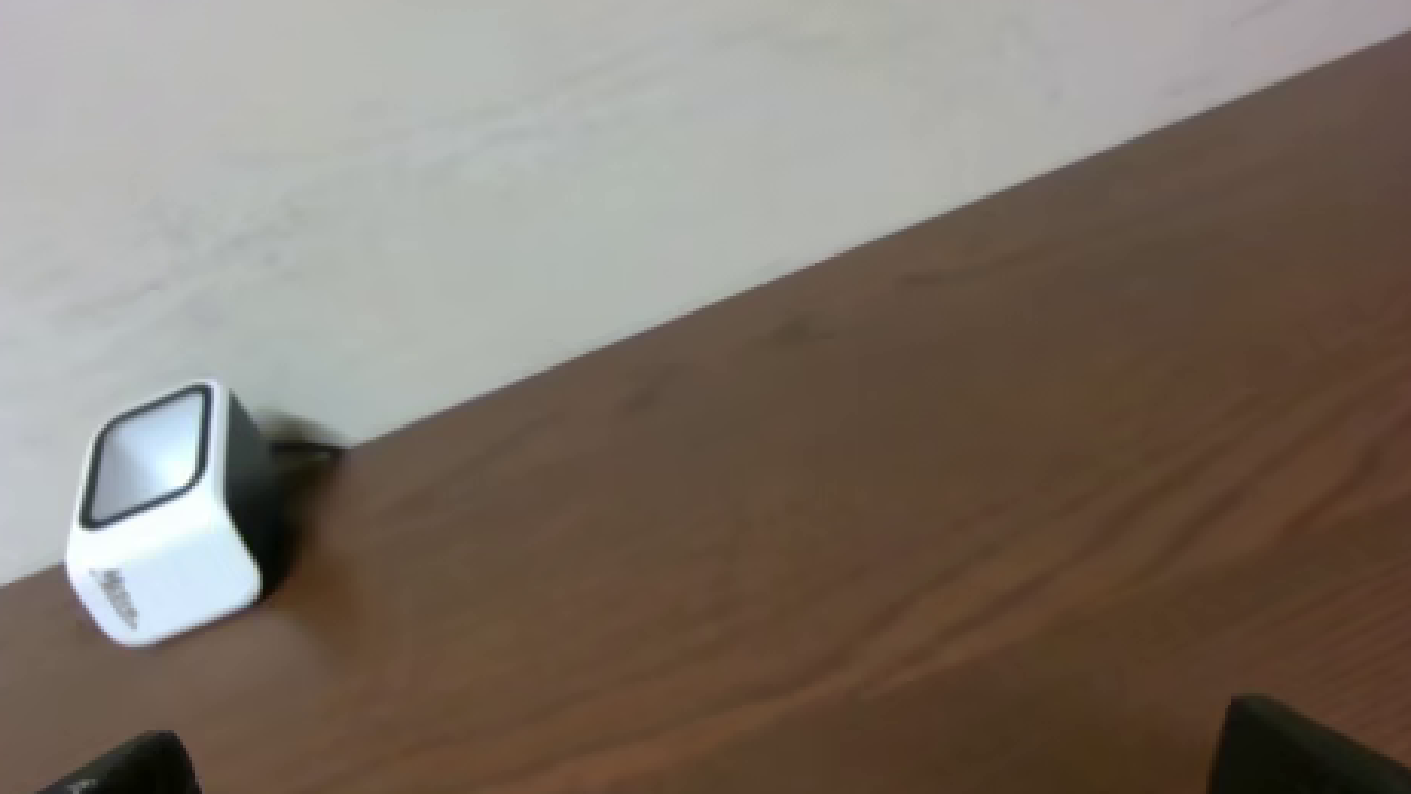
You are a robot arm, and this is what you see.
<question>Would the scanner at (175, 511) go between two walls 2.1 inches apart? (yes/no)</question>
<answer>no</answer>
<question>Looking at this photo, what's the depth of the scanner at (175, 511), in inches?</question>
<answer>The camera is 18.6 inches from the scanner at (175, 511).</answer>
